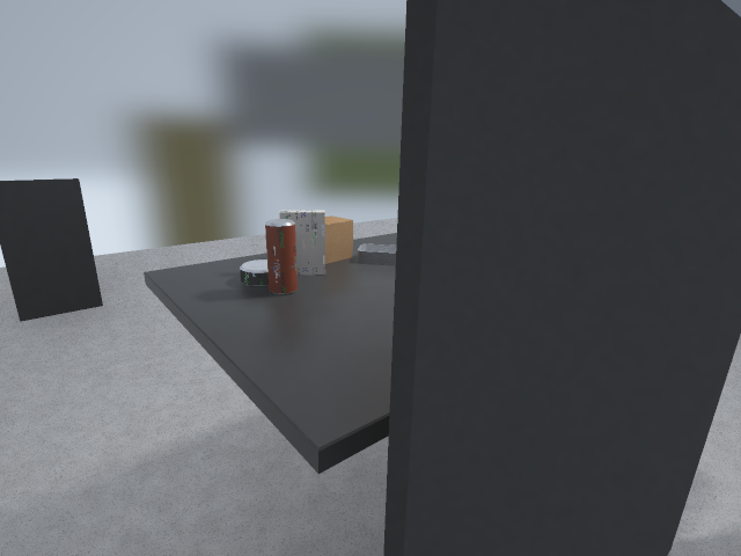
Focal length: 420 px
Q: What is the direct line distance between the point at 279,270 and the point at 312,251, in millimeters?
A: 136
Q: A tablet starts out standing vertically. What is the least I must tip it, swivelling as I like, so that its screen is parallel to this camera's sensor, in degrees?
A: 18
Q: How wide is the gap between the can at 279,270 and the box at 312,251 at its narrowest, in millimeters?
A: 69
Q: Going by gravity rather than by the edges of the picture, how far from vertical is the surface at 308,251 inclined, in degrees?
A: 0
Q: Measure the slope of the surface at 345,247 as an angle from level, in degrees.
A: 90
